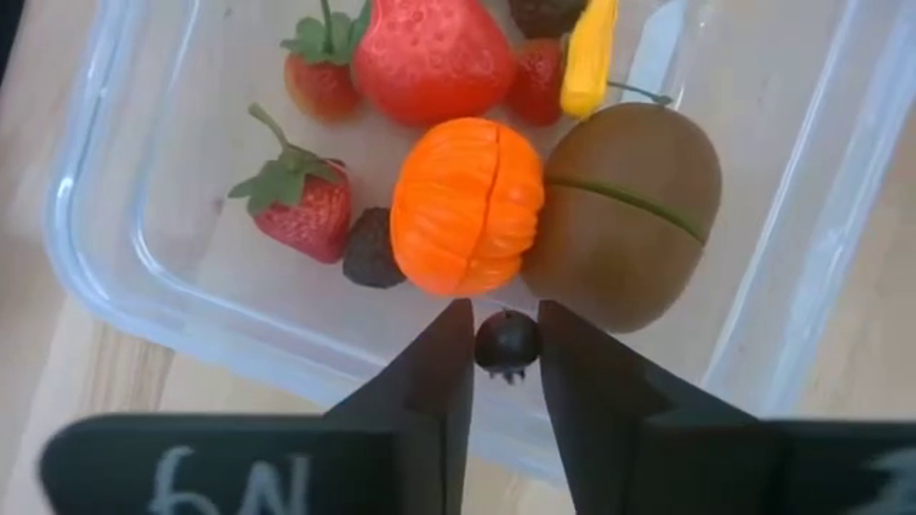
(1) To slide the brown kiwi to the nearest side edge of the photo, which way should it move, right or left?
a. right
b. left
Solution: a. right
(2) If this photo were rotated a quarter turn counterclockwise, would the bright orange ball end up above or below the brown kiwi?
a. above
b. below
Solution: b. below
